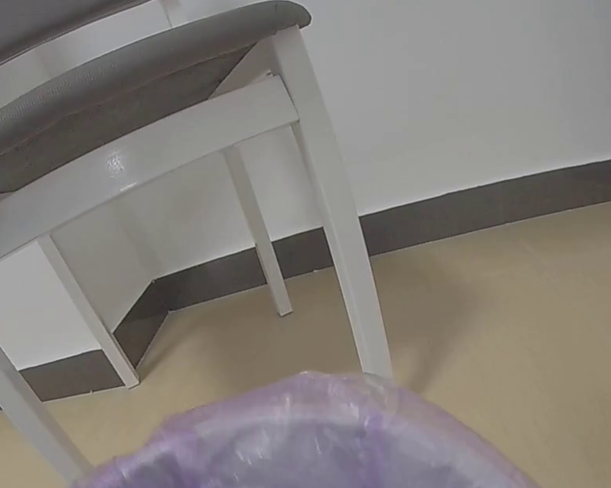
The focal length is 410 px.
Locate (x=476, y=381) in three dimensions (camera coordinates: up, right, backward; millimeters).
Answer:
(-160, 219, -479)

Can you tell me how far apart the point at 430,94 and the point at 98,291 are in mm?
727

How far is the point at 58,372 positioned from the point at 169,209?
1.388ft

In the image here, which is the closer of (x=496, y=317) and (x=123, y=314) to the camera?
(x=496, y=317)

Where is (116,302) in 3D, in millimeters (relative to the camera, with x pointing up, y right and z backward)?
(-104, -370, -745)

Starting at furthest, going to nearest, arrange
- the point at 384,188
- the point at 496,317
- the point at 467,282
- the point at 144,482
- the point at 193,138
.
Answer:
1. the point at 384,188
2. the point at 467,282
3. the point at 496,317
4. the point at 193,138
5. the point at 144,482

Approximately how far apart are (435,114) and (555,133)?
25.9cm

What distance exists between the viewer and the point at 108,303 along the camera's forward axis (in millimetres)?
712

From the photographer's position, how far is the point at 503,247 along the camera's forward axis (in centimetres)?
78.2

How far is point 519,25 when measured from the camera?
0.743m

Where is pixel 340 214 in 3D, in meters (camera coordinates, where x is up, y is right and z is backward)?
(0.025, 0.030, -0.360)

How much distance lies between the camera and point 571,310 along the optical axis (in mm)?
556

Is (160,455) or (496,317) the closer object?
(160,455)

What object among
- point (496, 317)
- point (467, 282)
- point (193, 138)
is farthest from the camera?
point (467, 282)

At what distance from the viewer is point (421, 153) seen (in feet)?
2.747

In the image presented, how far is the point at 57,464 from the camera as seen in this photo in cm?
29.9

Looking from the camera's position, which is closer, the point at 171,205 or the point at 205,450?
the point at 205,450

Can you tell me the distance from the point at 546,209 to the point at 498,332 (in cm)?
44.1

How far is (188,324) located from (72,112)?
2.233ft

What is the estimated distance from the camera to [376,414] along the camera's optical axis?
159 millimetres

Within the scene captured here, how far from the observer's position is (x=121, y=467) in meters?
0.167

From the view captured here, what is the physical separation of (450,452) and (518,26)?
86.6 centimetres

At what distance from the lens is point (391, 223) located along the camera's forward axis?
2.897 feet
